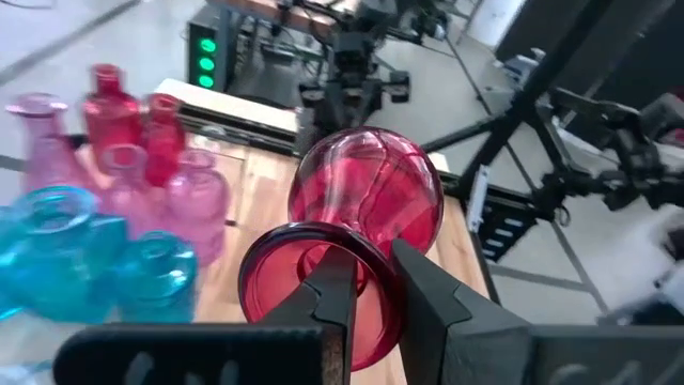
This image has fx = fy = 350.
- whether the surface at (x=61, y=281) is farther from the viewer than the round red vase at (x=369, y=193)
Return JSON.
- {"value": true}
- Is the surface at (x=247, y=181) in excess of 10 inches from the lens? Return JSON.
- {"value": true}
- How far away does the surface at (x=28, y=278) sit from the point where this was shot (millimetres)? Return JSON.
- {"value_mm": 251}
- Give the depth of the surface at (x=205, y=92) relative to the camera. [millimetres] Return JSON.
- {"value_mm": 871}
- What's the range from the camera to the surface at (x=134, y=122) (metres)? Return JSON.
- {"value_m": 0.393}
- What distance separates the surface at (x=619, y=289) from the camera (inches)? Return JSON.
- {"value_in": 86.7}
